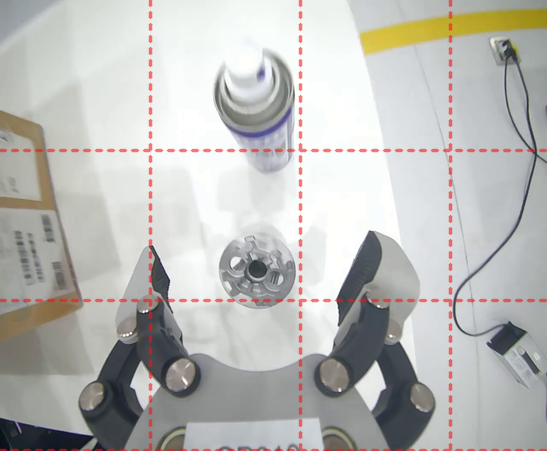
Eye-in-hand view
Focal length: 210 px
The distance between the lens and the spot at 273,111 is 10.7 cm.
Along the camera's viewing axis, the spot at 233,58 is 8.5 cm out.
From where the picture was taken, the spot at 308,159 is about 19.7 cm away.
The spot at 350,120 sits 18.9 cm from the camera.
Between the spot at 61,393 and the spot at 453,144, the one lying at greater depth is the spot at 453,144.
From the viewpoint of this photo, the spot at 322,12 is 18.3 cm away.
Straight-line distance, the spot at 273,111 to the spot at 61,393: 43.1 cm.
